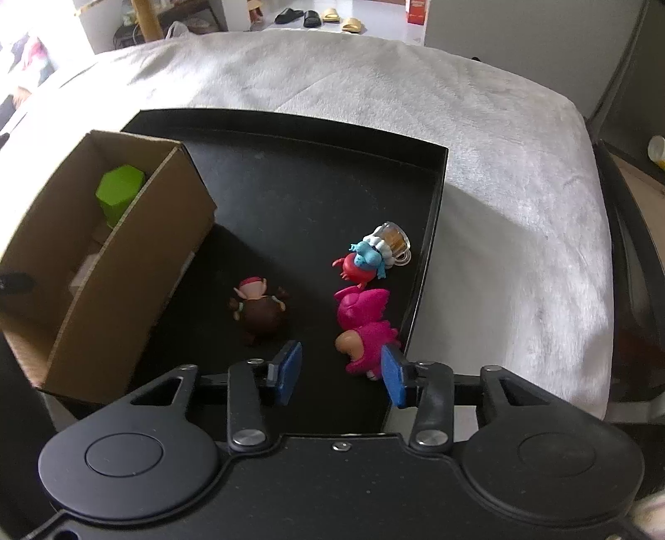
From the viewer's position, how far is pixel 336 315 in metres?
0.235

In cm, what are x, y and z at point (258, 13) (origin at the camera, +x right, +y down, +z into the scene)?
(-58.6, -185.1, 155.3)

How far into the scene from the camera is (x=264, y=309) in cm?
21.6

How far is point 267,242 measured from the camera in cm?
26.4

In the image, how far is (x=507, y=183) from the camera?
29.4cm

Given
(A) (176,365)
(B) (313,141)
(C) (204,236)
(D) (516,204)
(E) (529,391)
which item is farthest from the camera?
(B) (313,141)

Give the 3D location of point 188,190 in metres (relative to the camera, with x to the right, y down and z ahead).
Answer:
(-0.117, -0.064, 0.212)

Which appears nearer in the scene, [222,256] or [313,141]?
[222,256]

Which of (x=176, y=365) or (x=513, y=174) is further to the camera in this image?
(x=513, y=174)

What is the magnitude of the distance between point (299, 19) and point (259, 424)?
2.352 m

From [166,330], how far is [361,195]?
215mm

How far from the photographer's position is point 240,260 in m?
0.258

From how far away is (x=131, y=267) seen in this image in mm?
177

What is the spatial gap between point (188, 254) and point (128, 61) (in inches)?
31.61

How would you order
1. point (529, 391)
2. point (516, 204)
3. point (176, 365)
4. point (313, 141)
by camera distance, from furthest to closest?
point (313, 141), point (516, 204), point (176, 365), point (529, 391)

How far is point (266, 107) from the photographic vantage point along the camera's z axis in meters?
0.374

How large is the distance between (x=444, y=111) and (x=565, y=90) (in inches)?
52.68

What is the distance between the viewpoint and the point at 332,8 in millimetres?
1531

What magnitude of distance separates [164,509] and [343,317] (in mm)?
182

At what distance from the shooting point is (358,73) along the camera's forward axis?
1.325 feet

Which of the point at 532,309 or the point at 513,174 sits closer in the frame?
the point at 532,309

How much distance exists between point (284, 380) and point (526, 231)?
0.274m

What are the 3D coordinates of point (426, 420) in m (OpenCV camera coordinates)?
(0.020, 0.033, 0.063)
